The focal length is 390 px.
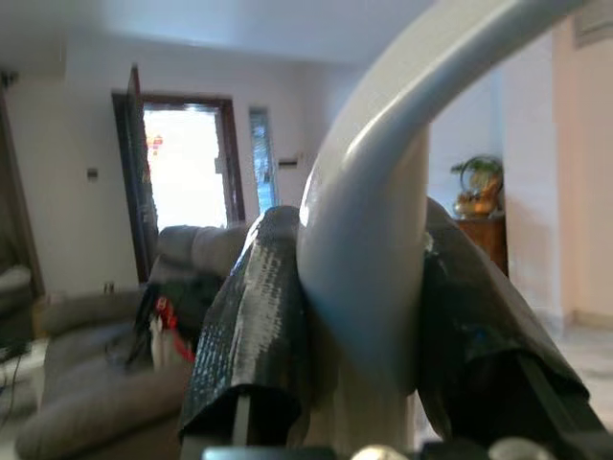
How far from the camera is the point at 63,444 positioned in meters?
0.876

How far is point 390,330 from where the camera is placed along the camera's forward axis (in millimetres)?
64

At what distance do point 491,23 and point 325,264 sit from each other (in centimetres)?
6.6

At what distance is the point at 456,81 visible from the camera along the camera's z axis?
92 mm

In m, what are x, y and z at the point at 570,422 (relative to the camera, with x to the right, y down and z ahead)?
(0.055, 0.041, 0.080)

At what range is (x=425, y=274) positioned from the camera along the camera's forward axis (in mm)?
64

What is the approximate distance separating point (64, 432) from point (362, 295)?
1.101 meters

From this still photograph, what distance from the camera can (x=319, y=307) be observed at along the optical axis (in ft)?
0.210

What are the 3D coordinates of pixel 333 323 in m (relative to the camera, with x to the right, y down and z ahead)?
(0.004, 0.016, 0.065)

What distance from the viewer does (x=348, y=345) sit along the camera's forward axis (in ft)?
0.217

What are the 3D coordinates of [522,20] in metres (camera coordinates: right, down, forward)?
(0.046, -0.044, 0.083)

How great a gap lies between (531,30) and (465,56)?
0.014 meters

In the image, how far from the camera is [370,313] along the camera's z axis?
0.205ft

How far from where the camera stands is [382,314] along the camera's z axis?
62 mm

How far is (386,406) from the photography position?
0.233ft

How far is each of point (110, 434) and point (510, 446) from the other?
1.074 m

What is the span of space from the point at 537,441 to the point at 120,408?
3.515 ft

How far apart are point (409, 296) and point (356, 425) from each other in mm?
29
